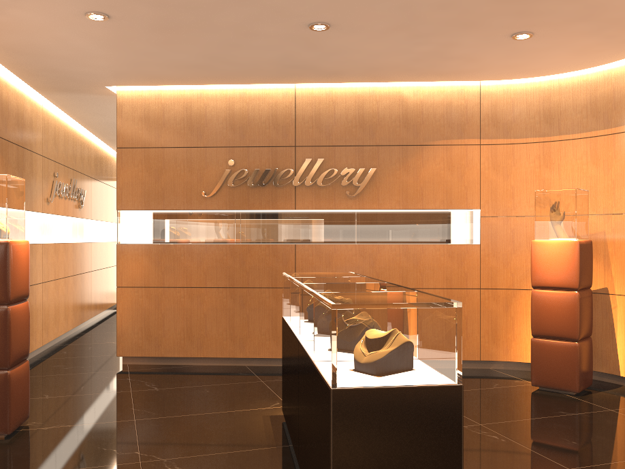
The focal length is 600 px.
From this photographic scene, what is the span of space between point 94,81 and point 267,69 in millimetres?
2077

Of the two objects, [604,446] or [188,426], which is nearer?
[604,446]

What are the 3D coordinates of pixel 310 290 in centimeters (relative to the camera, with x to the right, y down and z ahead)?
(-1, 31, 336)

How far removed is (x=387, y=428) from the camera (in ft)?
8.80

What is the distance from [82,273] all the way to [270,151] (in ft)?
15.4

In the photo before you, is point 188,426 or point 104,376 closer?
point 188,426

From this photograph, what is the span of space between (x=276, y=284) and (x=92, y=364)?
2.43m

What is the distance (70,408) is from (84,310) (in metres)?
5.09

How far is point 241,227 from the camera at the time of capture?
23.4 ft

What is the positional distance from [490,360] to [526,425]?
6.94 feet

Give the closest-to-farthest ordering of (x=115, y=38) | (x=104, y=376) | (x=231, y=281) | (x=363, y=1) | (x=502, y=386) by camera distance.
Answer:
(x=363, y=1) → (x=115, y=38) → (x=502, y=386) → (x=104, y=376) → (x=231, y=281)

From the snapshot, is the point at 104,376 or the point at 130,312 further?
the point at 130,312

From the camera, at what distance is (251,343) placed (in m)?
7.11

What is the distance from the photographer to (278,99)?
23.4ft

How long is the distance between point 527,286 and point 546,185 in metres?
1.16

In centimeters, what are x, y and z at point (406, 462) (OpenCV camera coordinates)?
(42, 102, 269)

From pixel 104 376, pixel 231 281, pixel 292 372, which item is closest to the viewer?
pixel 292 372

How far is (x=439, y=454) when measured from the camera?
8.89 feet

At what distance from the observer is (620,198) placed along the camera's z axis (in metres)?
6.21

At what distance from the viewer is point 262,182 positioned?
23.2 ft

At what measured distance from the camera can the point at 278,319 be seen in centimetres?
710

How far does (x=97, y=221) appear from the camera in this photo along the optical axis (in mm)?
11150

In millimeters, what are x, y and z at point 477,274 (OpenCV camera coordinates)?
(1908, 464, 6987)
